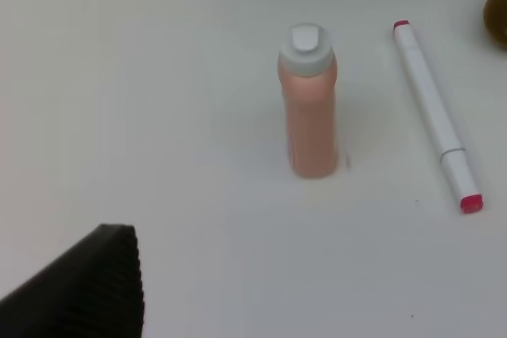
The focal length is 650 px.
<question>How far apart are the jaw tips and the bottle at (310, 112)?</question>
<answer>Approximately 25.0 cm.</answer>
